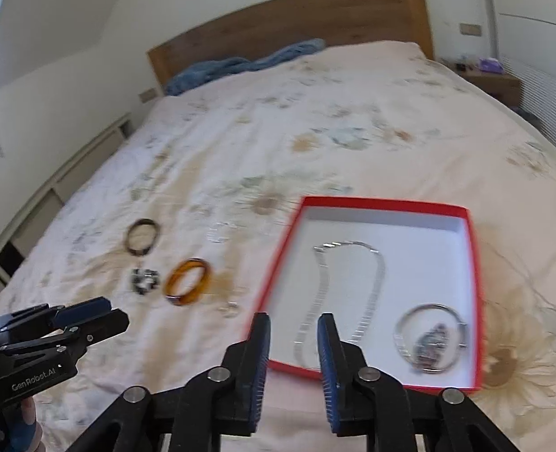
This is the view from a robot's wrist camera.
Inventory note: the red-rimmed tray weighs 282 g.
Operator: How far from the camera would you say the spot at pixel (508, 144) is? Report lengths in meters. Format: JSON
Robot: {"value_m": 0.367}
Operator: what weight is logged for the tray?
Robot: The tray is logged at 282 g.
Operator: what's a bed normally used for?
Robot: Sleeping or resting
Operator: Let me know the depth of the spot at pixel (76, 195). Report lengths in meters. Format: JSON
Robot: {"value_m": 0.999}
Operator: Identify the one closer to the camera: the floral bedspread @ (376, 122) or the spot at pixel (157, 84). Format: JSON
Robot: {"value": "floral bedspread @ (376, 122)"}
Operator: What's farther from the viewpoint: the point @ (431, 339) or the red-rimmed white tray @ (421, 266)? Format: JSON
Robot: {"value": "red-rimmed white tray"}
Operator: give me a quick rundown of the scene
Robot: A bed with a pale floral cover has a white tray with a red rim on it, holding a thin strand and a loop with something attached. A few small items, including a dark ring and a brownish ring, lie on the cover to the left of the tray. Black gripper parts show along the bottom and left edges, and there's a wooden headboard at the far end.
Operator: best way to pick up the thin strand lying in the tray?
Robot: Pinch gently, lift slowly, avoid snagging
